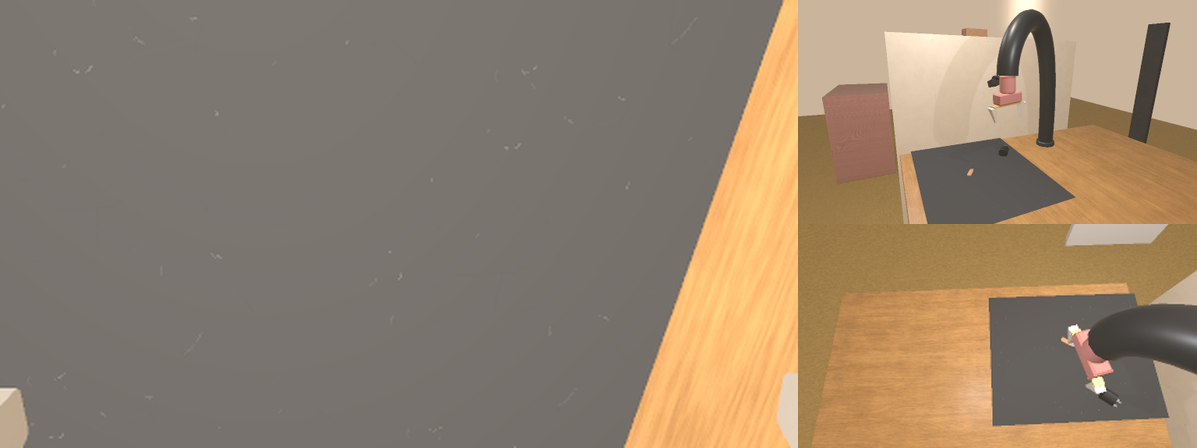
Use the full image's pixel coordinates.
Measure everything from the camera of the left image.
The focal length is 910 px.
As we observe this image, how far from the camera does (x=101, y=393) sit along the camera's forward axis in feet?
1.213

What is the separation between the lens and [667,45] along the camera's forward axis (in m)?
0.329

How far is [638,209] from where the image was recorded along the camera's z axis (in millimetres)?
353

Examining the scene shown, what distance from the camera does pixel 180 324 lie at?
0.360 metres

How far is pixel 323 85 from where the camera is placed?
1.073 ft

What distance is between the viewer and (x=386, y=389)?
0.377m

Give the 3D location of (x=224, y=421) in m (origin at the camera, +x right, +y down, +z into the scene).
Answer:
(-0.072, 0.082, 0.379)

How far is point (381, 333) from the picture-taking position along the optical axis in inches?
14.45

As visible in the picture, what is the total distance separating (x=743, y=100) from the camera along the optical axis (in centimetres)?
33.9

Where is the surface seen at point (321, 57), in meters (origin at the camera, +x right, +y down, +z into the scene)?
(-0.027, -0.059, 0.323)

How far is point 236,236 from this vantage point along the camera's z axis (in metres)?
0.347

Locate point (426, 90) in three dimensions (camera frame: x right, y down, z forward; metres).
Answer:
(0.010, -0.048, 0.330)
